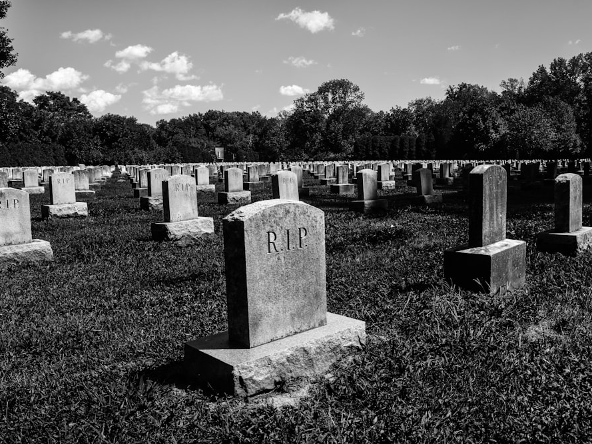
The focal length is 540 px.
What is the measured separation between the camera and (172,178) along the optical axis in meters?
10.6

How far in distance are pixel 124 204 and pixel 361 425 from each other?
16.5m

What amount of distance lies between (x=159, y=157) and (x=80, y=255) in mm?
45688

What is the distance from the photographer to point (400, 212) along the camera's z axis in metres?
14.1

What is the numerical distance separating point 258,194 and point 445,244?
1280 centimetres

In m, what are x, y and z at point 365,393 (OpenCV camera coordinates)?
(0.45, 1.10, 3.45)

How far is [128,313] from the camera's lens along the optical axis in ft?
18.8

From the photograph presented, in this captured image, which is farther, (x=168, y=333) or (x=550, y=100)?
(x=550, y=100)

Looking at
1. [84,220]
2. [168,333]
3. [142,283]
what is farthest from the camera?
[84,220]

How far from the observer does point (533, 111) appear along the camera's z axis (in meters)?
45.7

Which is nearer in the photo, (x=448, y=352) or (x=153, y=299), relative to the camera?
(x=448, y=352)

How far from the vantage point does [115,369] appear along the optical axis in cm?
416

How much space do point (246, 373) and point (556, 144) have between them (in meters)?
49.6

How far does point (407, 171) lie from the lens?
107 ft

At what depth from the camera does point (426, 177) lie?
16.3m

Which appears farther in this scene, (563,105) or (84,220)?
(563,105)

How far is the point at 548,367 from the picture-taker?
148 inches

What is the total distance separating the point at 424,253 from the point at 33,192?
19.8 m

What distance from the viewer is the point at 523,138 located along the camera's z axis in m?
45.4

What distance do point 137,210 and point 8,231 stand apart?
7.20 m

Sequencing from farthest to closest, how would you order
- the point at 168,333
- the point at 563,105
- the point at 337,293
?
the point at 563,105 → the point at 337,293 → the point at 168,333

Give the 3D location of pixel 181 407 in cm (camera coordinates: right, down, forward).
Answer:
(-71, 114, 334)

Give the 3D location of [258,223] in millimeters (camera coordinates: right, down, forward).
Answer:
(-256, 14, 3657)
